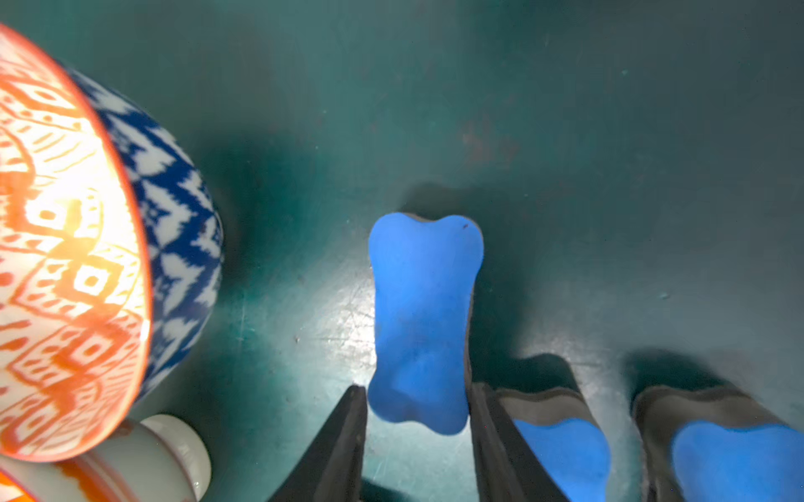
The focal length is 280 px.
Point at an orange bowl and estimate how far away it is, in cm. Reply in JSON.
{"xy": [73, 257], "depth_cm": 11.5}
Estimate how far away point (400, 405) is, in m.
0.089
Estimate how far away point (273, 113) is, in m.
0.120
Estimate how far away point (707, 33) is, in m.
0.089
